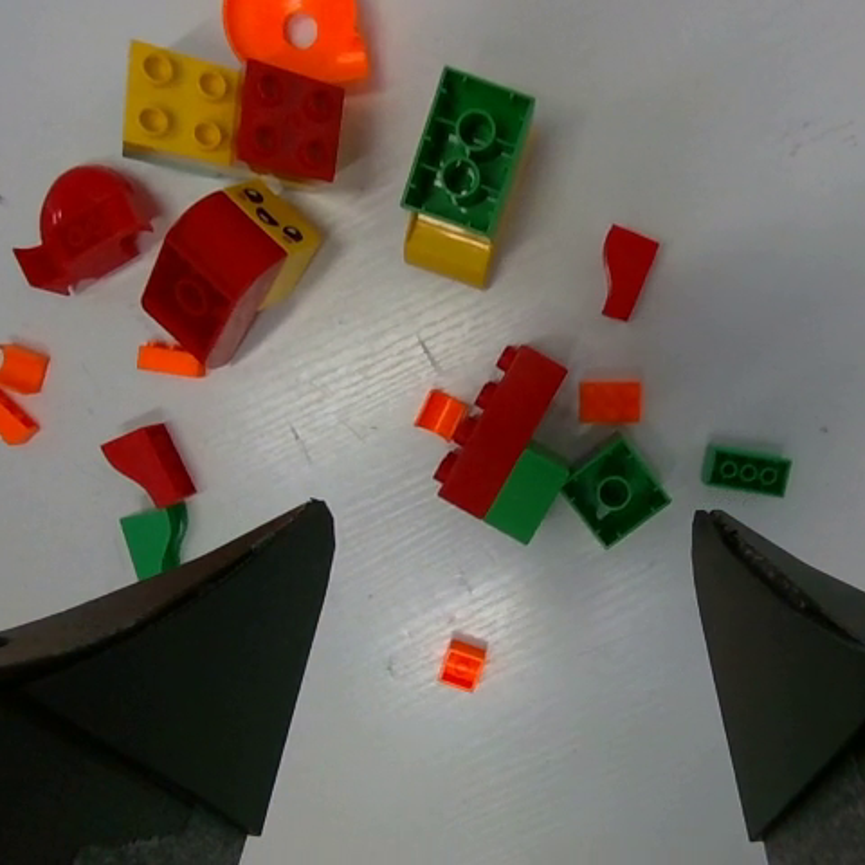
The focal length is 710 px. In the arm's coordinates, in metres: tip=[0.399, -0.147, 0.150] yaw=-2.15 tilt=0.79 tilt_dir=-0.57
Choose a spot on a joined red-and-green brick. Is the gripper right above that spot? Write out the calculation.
Joined red-and-green brick: pixel (501, 442)
Going straight down, the gripper lands at: (528, 458)
Offset right in the image ≈ -0.009 m
Offset up in the image ≈ 0.006 m
Image right, in the arm's axes = (cos(yaw), sin(yaw)) = (cos(-2.15), sin(-2.15)) = (-0.547, -0.837)
Image up, in the arm's axes = (-sin(yaw), cos(yaw)) = (0.837, -0.547)
Move = offset right · image right + offset up · image up = -0.009 · (-0.547, -0.837) + 0.006 · (0.837, -0.547) = (0.010, 0.004) m
Target = tip + move = (0.399, -0.147) + (0.010, 0.004) = (0.409, -0.143) m
Distance to move = √(0.010² + 0.004²) = 0.011 m
Lined up (within 0.02 m)? 0.011 < 0.02, so yes
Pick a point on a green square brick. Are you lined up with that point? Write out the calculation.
Green square brick: pixel (617, 485)
Going straight down, the gripper lands at: (528, 458)
Offset right in the image ≈ 0.034 m
Offset up in the image ≈ -0.012 m
Image right, in the arm's axes = (cos(yaw), sin(yaw)) = (cos(-2.15), sin(-2.15)) = (-0.547, -0.837)
Image up, in the arm's axes = (-sin(yaw), cos(yaw)) = (0.837, -0.547)
Move = offset right · image right + offset up · image up = 0.034 · (-0.547, -0.837) + (-0.012) · (0.837, -0.547) = (-0.029, -0.022) m
Target = tip + move = (0.399, -0.147) + (-0.029, -0.022) = (0.370, -0.169) m
Distance to move = √((-0.029)² + (-0.022)²) = 0.036 m
Lined up (within 0.02 m)? 0.036 ≥ 0.02, so no
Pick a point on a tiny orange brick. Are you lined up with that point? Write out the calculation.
Tiny orange brick: pixel (462, 665)
Going straight down, the gripper lands at: (528, 458)
Offset right in the image ≈ -0.027 m
Offset up in the image ≈ -0.090 m
Image right, in the arm's axes = (cos(yaw), sin(yaw)) = (cos(-2.15), sin(-2.15)) = (-0.547, -0.837)
Image up, in the arm's axes = (-sin(yaw), cos(yaw)) = (0.837, -0.547)
Move = offset right · image right + offset up · image up = -0.027 · (-0.547, -0.837) + (-0.090) · (0.837, -0.547) = (-0.061, 0.072) m
Target = tip + move = (0.399, -0.147) + (-0.061, 0.072) = (0.338, -0.075) m
Distance to move = √((-0.061)² + 0.072²) = 0.094 m
Lined up (within 0.02 m)? 0.094 ≥ 0.02, so no
